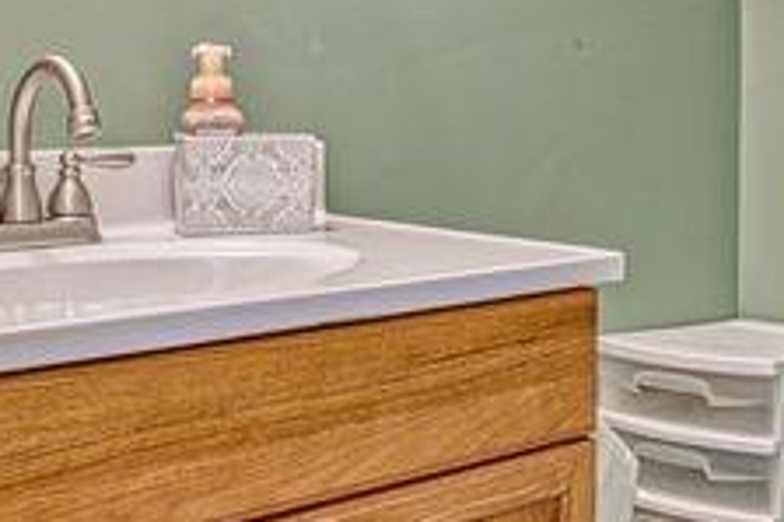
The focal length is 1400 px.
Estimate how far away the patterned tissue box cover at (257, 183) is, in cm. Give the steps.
Opposite edges: (171, 183), (326, 183)
True span ~ 17.3 cm
Span in pixels = 326 - 171 = 155 px
Depth = focal length * true span / span in pixels = 1400 * 17.3 / 155 = 156.3 cm
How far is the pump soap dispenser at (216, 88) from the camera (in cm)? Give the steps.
Opposite edges: (211, 42), (211, 134)
True span ~ 10.5 cm
Span in pixels = 134 - 42 = 92 px
Depth = focal length * true span / span in pixels = 1400 * 10.5 / 92 = 159.8 cm
